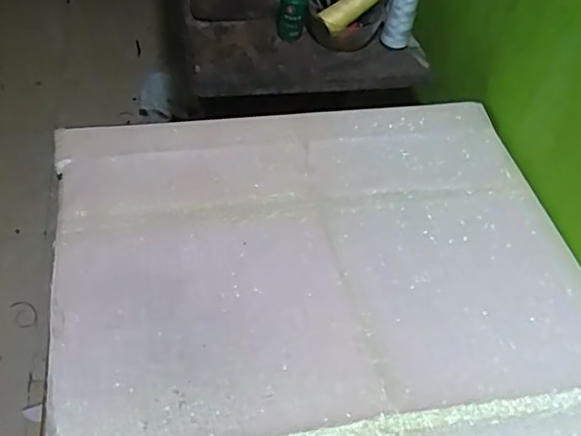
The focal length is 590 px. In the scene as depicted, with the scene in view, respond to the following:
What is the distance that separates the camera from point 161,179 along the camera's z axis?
753 mm

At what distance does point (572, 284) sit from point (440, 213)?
0.542 ft

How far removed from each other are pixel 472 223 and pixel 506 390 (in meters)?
0.21

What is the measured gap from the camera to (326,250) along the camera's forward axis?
72.2cm

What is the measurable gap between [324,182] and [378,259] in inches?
4.97

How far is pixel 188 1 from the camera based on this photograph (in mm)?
994

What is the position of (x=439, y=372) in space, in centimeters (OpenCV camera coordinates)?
(15.0, 15.5, 62.9)

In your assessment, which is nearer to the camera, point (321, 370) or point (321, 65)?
point (321, 370)

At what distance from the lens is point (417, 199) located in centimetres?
77.7

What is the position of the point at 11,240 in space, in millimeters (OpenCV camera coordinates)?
(-777, 62, 1597)

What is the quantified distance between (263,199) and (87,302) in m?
0.25

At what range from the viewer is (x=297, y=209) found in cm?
75.5

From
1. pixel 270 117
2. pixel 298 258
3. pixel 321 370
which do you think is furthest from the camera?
pixel 270 117

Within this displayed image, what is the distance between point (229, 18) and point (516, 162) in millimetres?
521

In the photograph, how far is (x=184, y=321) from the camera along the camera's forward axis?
2.080ft

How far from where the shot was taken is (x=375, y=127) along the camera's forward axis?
0.83 meters

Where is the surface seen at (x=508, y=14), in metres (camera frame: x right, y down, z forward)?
(0.311, -0.291, 0.845)

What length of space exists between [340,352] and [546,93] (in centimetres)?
43.4

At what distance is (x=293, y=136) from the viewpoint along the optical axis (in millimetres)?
811

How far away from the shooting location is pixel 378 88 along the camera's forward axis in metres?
0.95

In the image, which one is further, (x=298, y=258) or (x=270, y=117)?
(x=270, y=117)

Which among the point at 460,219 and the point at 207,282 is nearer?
the point at 207,282

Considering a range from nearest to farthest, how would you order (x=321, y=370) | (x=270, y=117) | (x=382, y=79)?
(x=321, y=370)
(x=270, y=117)
(x=382, y=79)
